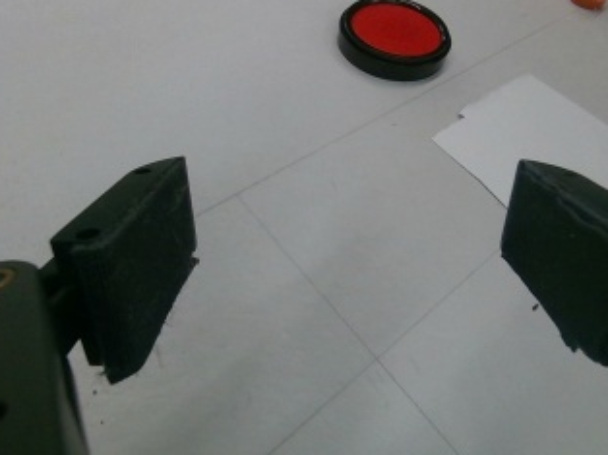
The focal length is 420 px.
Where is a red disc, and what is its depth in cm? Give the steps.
Location: (392, 26)
Opposite edges: (353, 18), (440, 40)
Size in pixels = √((440 − 353)² + (40 − 18)²) = 90 px
Real size ≈ 5.4 cm
Depth = focal length × real size ÷ size in pixels = 420 × 5.4 ÷ 90 = 25.2 cm
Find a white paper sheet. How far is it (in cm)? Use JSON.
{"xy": [521, 122], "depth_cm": 23.7}
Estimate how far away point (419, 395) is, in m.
0.147
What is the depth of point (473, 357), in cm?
15.8
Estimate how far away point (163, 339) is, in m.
0.147
